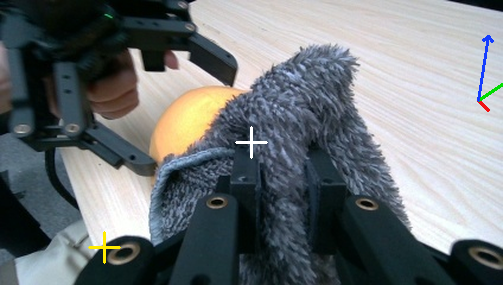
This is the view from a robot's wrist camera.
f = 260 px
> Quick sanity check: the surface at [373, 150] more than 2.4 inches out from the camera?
Yes
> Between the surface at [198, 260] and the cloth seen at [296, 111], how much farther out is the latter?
1.2 inches behind.
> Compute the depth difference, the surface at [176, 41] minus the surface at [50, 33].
1.3 inches.
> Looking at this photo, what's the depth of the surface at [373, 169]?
Somewhere near 3.7 inches.
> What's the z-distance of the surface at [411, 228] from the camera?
The camera is 7.4 inches from the surface at [411, 228].
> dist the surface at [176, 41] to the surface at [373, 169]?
Roughly 5.9 inches.
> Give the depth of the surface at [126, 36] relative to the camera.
Depth: 6.6 inches.
